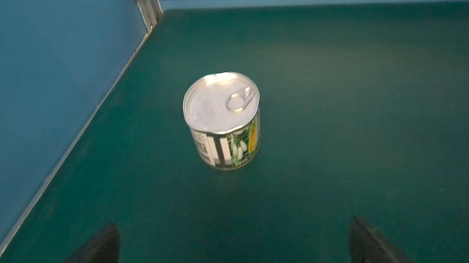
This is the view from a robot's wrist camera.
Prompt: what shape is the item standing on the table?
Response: a short cylinder

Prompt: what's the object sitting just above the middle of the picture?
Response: It's a can with a pull-tab lid.

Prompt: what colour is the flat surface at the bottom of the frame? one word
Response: Green

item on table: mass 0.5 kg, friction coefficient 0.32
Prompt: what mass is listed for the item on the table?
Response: The listed mass is 0.5 kg.

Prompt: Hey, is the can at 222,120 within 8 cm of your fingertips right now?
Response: No

